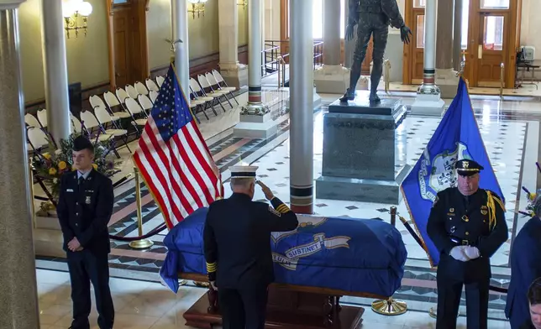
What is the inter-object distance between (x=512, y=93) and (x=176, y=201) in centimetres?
1550

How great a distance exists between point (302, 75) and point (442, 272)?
3642 mm

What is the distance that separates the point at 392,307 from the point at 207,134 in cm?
897

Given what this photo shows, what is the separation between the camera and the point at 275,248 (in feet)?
21.5

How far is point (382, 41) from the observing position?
37.6 feet

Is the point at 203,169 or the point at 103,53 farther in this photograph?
the point at 103,53

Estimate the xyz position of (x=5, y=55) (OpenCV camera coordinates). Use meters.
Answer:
(-1.38, -0.57, 4.36)

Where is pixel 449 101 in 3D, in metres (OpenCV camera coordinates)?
(4.27, -1.50, 19.95)

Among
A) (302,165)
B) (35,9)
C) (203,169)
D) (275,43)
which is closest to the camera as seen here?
(203,169)

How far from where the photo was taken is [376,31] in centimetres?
1138

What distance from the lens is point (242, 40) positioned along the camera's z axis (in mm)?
24156

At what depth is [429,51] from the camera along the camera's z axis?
18.2m

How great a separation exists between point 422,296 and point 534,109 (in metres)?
12.0

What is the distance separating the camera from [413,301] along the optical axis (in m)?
7.73

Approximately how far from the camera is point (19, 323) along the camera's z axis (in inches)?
179

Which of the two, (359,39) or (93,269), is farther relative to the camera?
(359,39)

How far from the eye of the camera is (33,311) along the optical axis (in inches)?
182

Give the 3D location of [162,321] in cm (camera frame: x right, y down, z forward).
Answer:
(-94, 136, 726)

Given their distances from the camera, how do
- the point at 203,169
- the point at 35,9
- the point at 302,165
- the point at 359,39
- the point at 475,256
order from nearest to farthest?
the point at 475,256 → the point at 203,169 → the point at 302,165 → the point at 359,39 → the point at 35,9

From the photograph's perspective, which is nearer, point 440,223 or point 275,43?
point 440,223

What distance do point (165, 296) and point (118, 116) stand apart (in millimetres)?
7309

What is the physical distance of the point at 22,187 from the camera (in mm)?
4492

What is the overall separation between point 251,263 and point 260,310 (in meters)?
0.38
